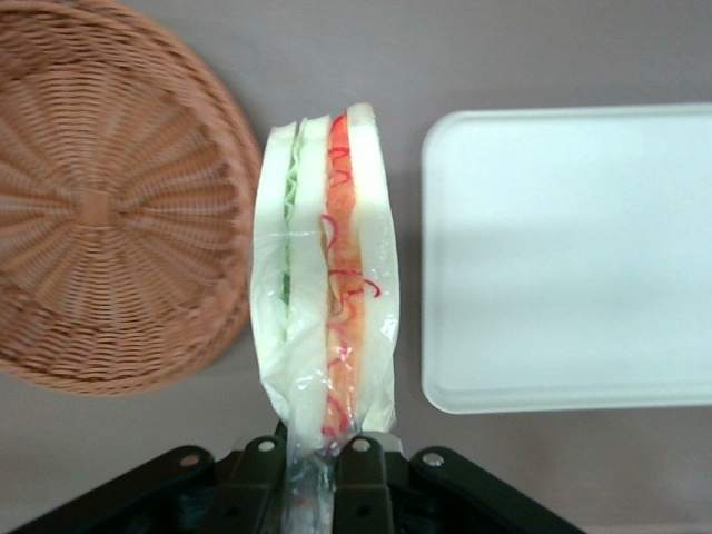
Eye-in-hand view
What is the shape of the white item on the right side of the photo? It is rectangular with rounded corners.
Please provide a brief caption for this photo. Wrapped sandwich between a wicker basket and a white tray
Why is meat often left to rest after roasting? Resting allows the juices to redistribute, so that less liquid is lost when the meat is carved.
How far from the camera would you say the reddish-brown basket located at (106, 201) is? [cm] Leave out the unit. 34.6
Say whether the spot at pixel (306, 199) sits closer to the lens than the cream tray located at (567, 256) does. Yes.
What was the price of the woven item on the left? The photo cannot show its price.
